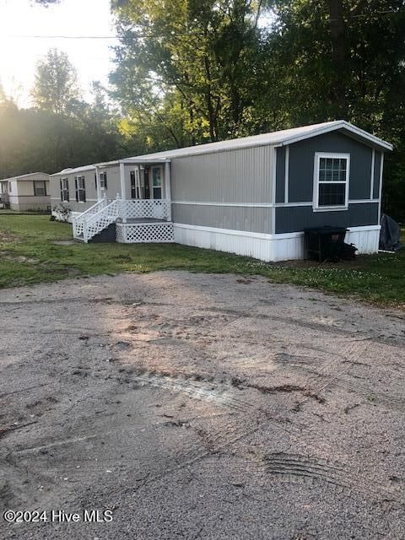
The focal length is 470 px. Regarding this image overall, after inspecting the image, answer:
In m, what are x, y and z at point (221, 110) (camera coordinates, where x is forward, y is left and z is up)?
(29.25, -1.17, 9.88)

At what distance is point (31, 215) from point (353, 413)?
96.6ft

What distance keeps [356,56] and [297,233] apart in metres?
12.1

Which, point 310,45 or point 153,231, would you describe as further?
point 310,45

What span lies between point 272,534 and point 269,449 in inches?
32.2

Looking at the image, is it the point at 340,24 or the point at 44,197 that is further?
the point at 44,197

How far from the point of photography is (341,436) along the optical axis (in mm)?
3340

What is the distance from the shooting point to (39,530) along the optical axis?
2.42 meters

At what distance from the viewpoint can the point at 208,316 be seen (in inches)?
261

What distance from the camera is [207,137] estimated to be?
3062 cm

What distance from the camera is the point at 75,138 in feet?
136

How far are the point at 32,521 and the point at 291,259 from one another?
979 centimetres

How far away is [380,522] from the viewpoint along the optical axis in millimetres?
2463

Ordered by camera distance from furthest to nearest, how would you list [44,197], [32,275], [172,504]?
[44,197]
[32,275]
[172,504]

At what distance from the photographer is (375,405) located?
3840mm

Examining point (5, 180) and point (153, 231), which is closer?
point (153, 231)

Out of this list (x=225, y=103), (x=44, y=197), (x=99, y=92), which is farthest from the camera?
(x=99, y=92)

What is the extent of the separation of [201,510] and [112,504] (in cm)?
49

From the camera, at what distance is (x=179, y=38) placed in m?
26.1

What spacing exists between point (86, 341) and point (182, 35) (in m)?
24.4

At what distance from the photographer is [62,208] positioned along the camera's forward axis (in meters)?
25.4

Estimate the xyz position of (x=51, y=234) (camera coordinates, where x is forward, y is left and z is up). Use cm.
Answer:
(1797, 572, 136)

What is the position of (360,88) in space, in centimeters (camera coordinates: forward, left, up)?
(2089, -698, 802)
